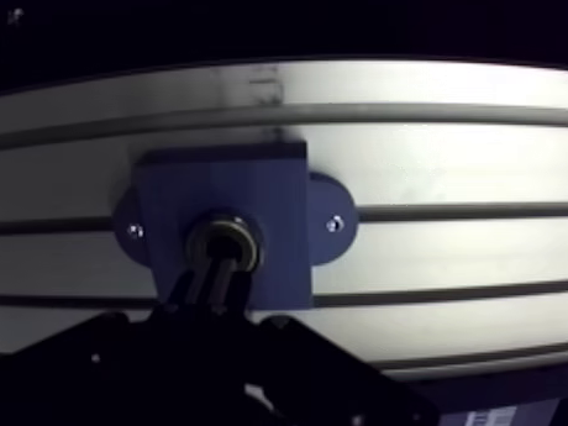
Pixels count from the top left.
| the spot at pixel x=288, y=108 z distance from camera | 211 mm |
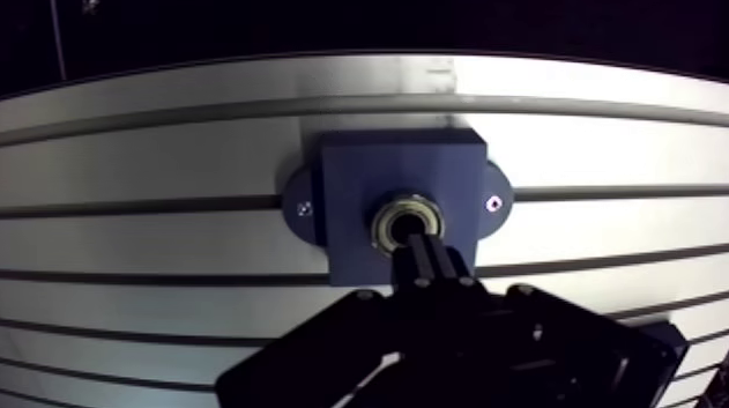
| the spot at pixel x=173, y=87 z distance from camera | 198 mm |
